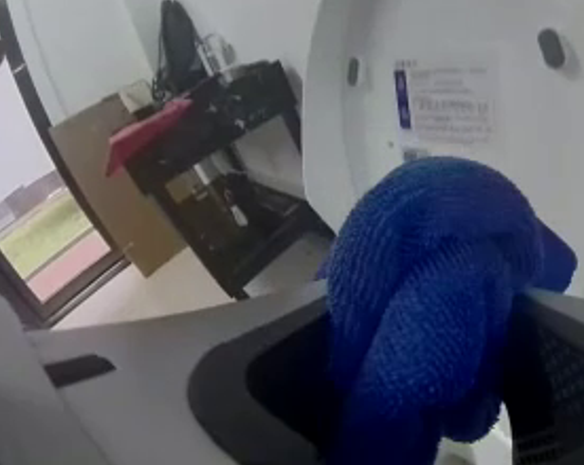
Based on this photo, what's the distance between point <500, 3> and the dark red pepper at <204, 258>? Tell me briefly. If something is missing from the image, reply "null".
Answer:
null
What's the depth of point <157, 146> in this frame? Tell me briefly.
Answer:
It's roughly 33.7 inches from the lens.
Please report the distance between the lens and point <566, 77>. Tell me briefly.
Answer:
About 7.2 inches from the camera.
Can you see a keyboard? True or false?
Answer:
false
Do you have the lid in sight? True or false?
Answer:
true
